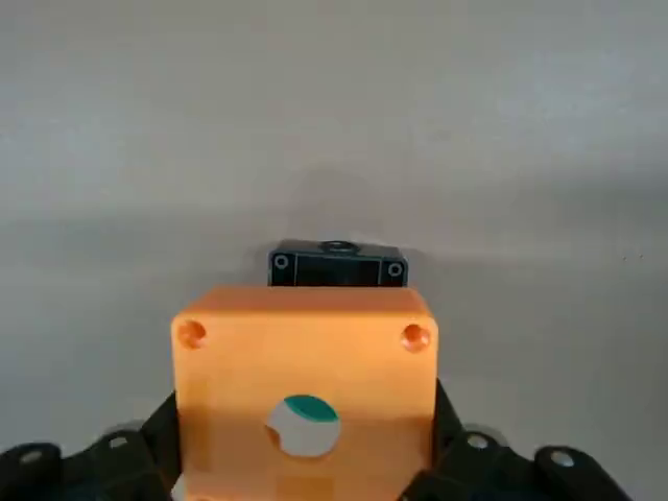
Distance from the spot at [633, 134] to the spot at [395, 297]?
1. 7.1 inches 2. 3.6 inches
1
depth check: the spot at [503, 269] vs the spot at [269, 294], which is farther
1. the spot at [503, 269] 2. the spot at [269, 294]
1
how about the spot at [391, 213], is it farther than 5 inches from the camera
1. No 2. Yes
2
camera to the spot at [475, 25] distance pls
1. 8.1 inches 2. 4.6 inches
1
